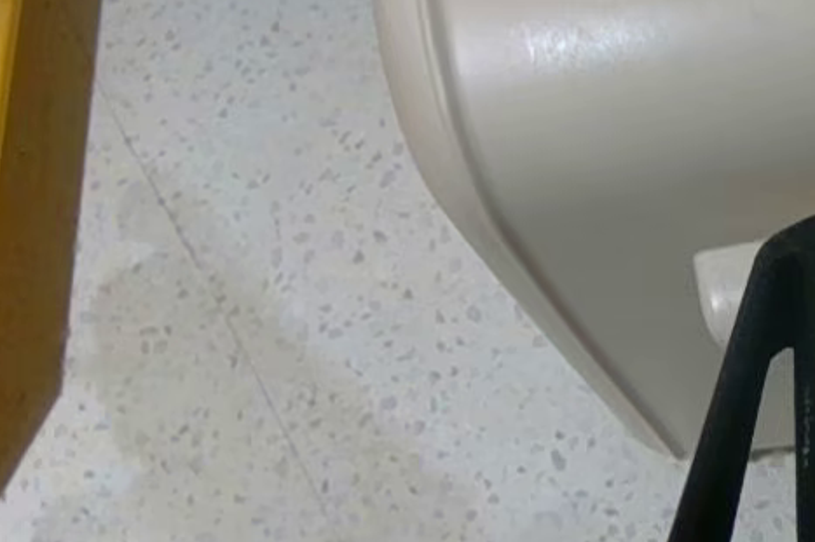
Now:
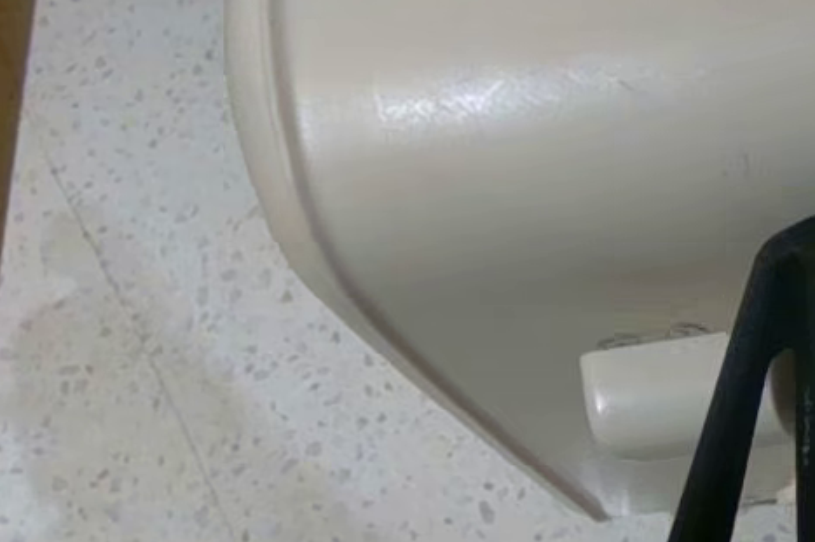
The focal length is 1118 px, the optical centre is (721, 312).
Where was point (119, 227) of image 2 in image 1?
[193, 193]
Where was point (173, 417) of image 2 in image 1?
[251, 374]
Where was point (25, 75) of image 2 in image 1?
[96, 50]
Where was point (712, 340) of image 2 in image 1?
out of view
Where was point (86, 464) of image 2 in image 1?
[168, 420]
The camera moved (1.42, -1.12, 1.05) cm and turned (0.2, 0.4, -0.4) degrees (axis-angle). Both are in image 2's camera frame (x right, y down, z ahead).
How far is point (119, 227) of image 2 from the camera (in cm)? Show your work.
Same point in image 1: (193, 193)
Lens distortion: small
Without the rotation = (193, 193) rotated by (-0.2, -0.4, 0.4) degrees = (184, 193)
Disparity in x = 184 - 119 = 65 px
Pixels from centre = 184 - 721 = -537 px
Depth = (focal length * move right - pixels from centre * move ahead) / disparity = (1118 * 1.42 - (-537) * 1.05) / 65 = (1587.56 - (-563.85)) / 65 = 2151.41 / 65 = 33.1 cm
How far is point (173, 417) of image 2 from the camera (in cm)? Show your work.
Same point in image 1: (251, 374)
Lens distortion: small
Without the rotation = (251, 374) rotated by (-0.2, -0.4, 0.4) degrees = (241, 375)
Disparity in x = 241 - 173 = 68 px
Pixels from centre = 241 - 721 = -480 px
Depth = (focal length * move right - pixels from centre * move ahead) / disparity = (1118 * 1.42 - (-480) * 1.05) / 68 = (1587.56 - (-504)) / 68 = 2091.56 / 68 = 30.8 cm
